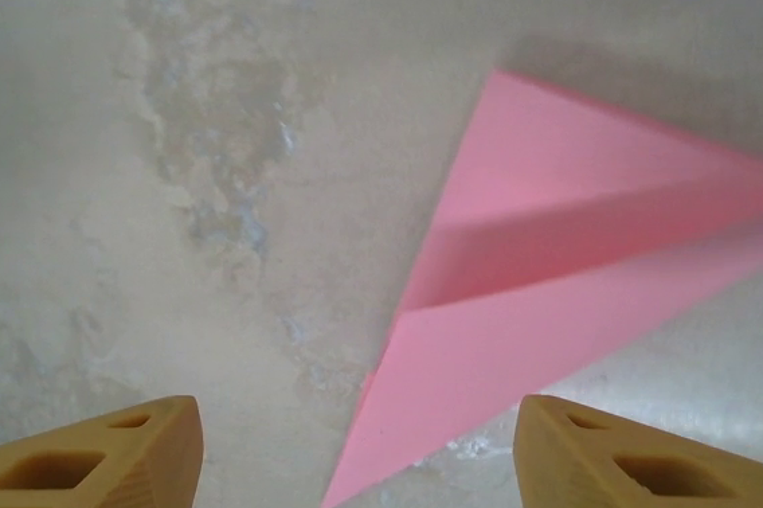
Prompt: Tell the distance of the fingers tips to the paper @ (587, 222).
[a] 3 cm
[b] 1 cm
[c] 5 cm
[d] 9 cm
Response: [d] 9 cm

